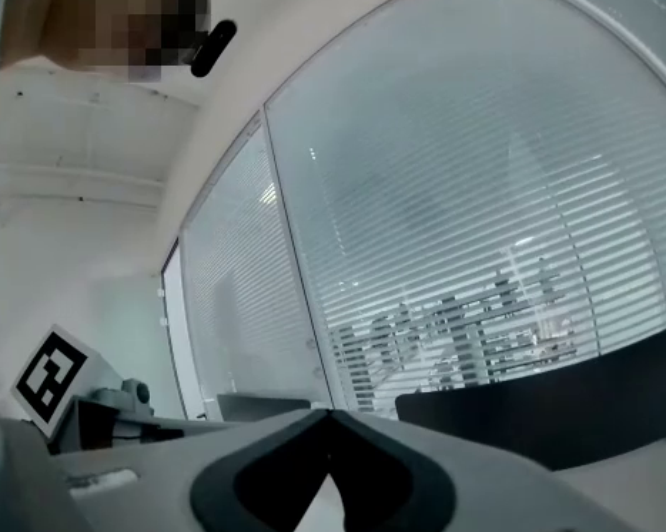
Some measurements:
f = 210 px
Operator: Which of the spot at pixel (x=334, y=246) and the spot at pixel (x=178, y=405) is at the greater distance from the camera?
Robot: the spot at pixel (x=178, y=405)
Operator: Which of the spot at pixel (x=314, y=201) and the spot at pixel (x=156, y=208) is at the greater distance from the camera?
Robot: the spot at pixel (x=156, y=208)
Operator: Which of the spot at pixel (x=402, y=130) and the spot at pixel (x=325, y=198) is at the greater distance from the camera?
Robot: the spot at pixel (x=325, y=198)
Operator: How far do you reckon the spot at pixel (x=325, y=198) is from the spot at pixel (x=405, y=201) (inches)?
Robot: 10.1 inches
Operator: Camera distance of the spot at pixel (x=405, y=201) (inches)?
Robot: 20.2 inches
